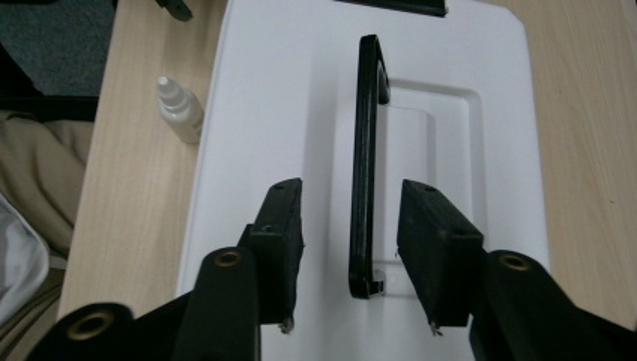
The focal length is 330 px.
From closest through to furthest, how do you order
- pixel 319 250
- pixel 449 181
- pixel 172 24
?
pixel 319 250 < pixel 449 181 < pixel 172 24

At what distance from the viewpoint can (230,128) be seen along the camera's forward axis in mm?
162

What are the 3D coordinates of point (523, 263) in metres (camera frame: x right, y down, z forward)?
(0.042, 0.017, 0.066)

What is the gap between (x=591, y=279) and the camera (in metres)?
0.32

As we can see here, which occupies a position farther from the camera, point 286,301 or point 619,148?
point 619,148

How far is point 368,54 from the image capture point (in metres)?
0.15

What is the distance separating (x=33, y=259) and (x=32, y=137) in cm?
13.4

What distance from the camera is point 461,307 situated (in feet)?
0.24

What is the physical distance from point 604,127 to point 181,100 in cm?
44.4

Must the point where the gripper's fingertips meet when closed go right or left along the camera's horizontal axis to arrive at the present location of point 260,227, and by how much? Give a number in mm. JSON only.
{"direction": "left", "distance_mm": 22}

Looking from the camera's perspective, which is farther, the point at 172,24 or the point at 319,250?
the point at 172,24

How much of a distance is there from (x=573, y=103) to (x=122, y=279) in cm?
49.4

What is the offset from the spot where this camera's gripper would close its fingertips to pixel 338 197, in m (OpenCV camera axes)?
(0.001, 0.002, 0.046)

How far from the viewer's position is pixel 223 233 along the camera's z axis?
0.14m

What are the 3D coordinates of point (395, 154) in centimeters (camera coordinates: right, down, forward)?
(4.0, -1.3, 16.7)

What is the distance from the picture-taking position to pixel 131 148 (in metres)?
0.29

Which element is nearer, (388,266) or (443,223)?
(443,223)

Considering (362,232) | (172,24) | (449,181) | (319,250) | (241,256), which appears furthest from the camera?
(172,24)

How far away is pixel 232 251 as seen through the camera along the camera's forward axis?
0.07m

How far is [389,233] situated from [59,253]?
384mm

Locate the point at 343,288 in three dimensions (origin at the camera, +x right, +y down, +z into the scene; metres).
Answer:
(0.011, 0.049, 0.148)

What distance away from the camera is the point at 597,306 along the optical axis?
1.031ft

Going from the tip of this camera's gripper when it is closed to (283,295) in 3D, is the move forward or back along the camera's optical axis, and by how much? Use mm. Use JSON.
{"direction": "back", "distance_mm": 36}

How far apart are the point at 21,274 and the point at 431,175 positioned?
40.0 cm

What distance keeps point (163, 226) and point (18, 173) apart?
0.20 meters

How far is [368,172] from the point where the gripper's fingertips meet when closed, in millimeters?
26

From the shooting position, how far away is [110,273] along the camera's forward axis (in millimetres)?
270
